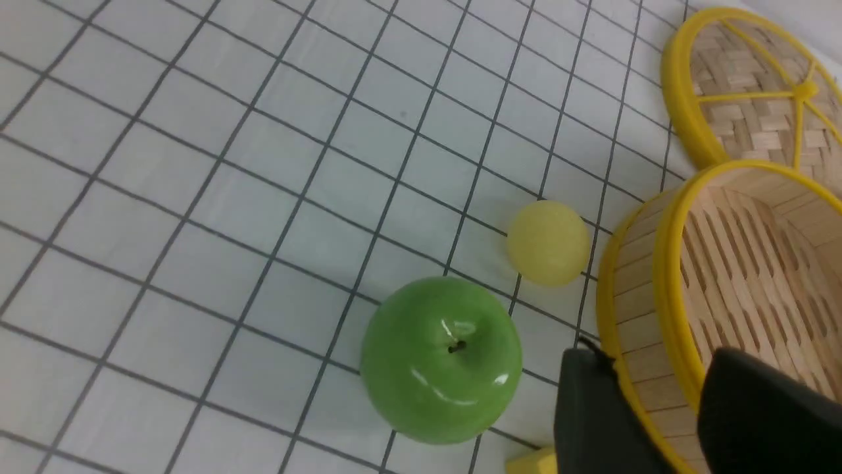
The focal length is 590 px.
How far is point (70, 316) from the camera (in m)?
0.28
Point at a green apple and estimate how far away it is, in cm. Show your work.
Location: (443, 359)
Edge pixels: (411, 438), (469, 283)
Span in the image = sqrt((469 - 411)^2 + (438 - 283)^2) = 165 px
Real span ≈ 7.6 cm
Distance = focal length * real span / span in the image = 590 * 7.6 / 165 = 27.2 cm
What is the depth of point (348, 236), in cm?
34.2
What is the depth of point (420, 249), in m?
0.36
